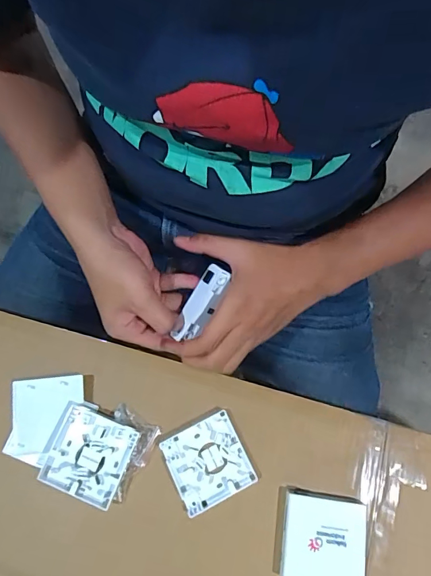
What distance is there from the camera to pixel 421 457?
0.463m

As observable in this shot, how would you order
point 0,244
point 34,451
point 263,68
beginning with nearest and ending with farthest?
point 263,68
point 34,451
point 0,244

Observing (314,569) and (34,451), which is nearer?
(314,569)

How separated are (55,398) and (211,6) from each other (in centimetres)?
42.8

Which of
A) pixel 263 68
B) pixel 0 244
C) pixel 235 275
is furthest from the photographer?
pixel 0 244

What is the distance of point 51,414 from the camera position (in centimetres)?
46.8

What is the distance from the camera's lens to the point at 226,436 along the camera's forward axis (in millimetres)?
464

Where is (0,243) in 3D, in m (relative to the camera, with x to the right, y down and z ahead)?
(-0.775, -0.159, 1.412)

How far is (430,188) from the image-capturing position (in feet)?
1.240

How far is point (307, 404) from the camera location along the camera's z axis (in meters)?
0.486

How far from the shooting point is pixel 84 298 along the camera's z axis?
0.518 m

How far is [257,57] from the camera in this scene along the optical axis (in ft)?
0.780

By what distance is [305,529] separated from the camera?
42.2 centimetres

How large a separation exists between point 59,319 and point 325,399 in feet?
1.184

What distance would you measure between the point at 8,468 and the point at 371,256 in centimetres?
49.2

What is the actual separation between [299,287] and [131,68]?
0.770ft

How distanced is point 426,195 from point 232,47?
0.244 m

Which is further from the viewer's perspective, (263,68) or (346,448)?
(346,448)

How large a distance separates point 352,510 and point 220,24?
0.465 m

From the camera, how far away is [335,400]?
19.62 inches

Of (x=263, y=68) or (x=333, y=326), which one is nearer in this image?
(x=263, y=68)

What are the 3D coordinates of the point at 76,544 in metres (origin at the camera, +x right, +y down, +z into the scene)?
(-0.173, 0.319, 0.489)

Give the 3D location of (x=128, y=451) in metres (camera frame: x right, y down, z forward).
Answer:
(-0.099, 0.186, 0.446)
